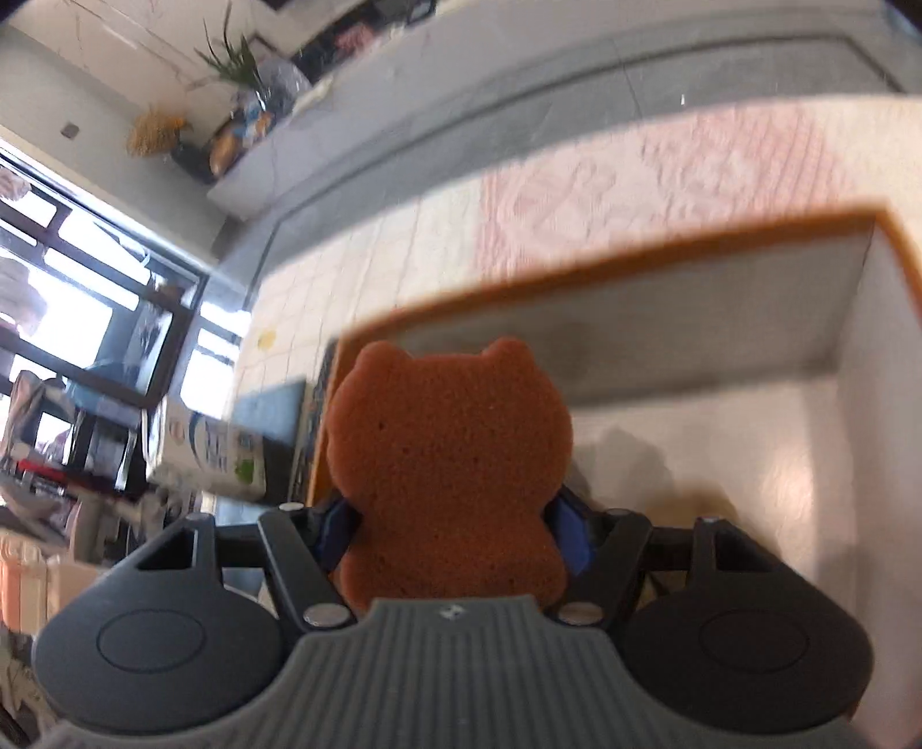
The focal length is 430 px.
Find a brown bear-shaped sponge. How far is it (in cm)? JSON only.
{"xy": [449, 451], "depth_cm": 10.0}
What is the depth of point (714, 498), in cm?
17.5
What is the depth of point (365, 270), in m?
0.412
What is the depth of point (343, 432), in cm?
10.0
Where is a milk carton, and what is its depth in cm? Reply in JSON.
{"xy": [190, 448], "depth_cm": 29.6}
